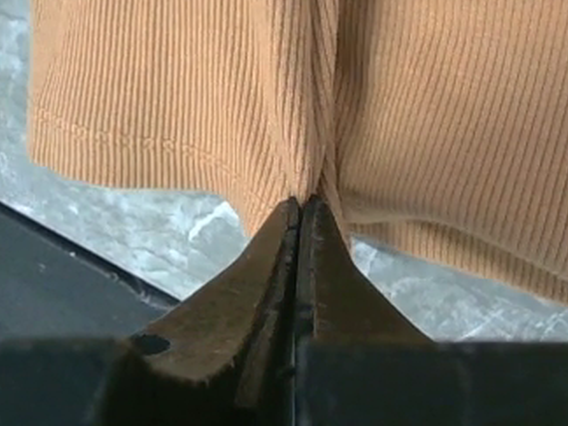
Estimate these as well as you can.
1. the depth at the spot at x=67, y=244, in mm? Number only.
250
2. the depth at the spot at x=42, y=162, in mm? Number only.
183
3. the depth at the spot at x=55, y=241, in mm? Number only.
252
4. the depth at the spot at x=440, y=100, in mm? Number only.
132
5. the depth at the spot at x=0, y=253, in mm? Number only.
277
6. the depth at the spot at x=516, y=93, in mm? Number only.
124
